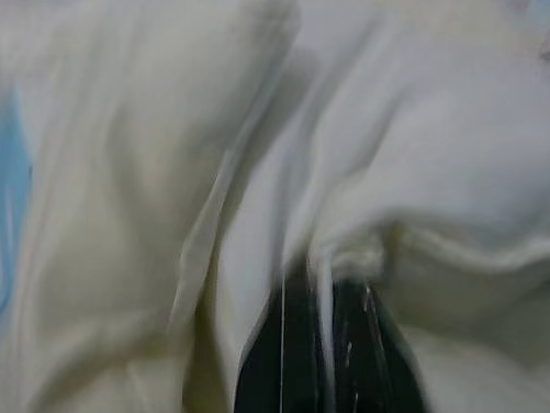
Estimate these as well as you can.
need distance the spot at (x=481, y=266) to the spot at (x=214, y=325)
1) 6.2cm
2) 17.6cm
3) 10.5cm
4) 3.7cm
1
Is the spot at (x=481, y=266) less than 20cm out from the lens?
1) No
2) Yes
2
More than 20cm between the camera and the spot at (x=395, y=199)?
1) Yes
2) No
2
